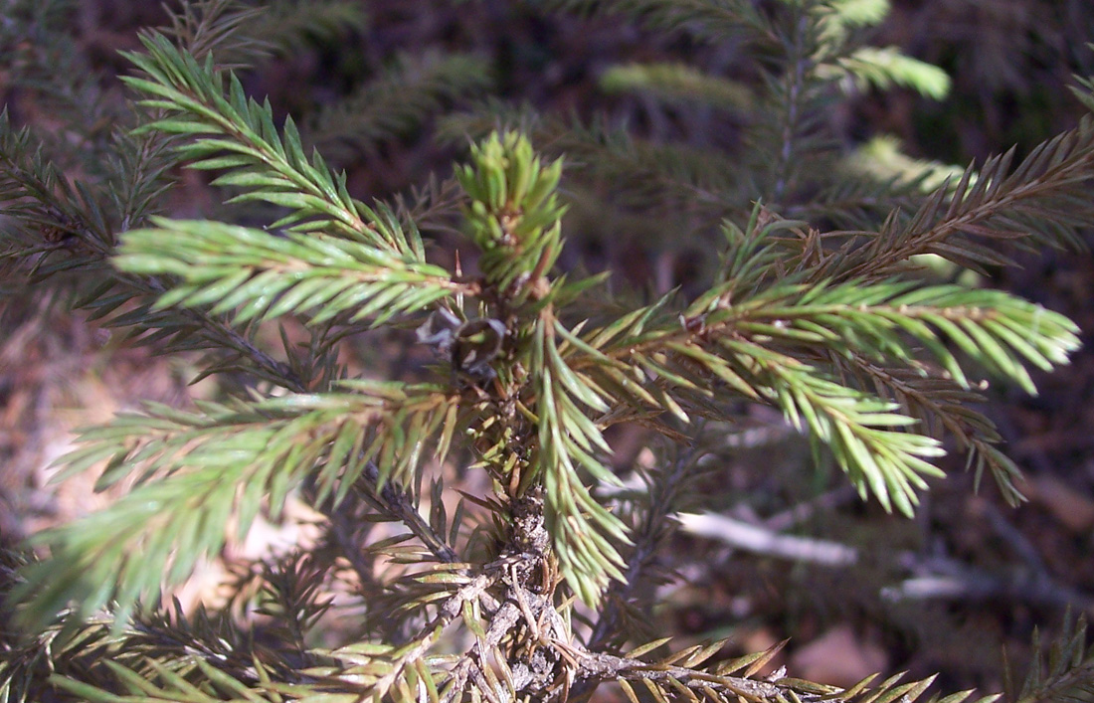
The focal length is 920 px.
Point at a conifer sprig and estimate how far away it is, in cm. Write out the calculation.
Pixel: (221, 483)
Endpoints: (21, 589), (441, 388)
Span in pixels = √((441 - 21)² + (589 - 388)²) = 466 px
True span ≈ 8.5 cm
Depth = focal length · true span / span in pixels = 920 · 8.5 / 466 = 16.8 cm
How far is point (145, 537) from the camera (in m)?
0.155
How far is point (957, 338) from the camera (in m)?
0.166
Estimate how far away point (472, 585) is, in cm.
21.4
